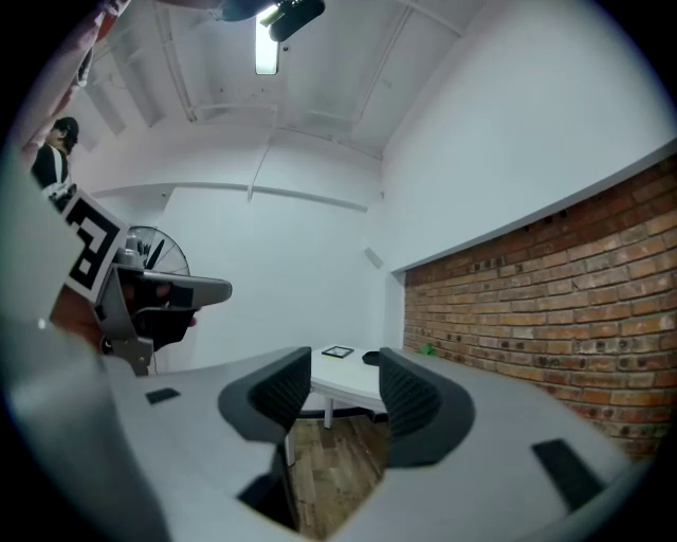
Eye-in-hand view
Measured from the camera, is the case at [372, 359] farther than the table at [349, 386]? Yes
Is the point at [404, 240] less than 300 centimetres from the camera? Yes
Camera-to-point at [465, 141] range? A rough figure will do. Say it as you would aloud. Sixty-seven centimetres
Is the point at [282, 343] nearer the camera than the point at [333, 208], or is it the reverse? The point at [282, 343]
